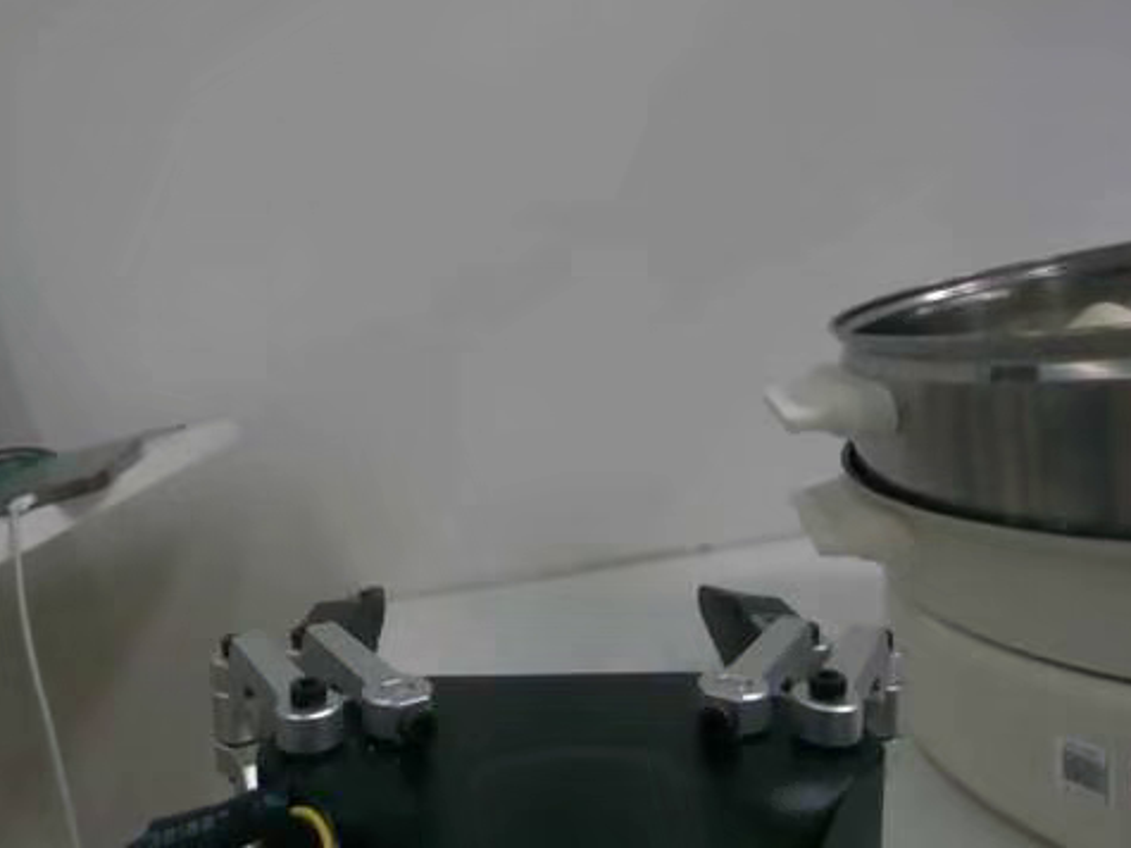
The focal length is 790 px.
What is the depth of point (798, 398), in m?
0.363
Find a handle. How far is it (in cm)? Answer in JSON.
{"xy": [832, 401], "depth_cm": 34.8}
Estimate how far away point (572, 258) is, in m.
0.692
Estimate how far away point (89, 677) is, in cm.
84.0
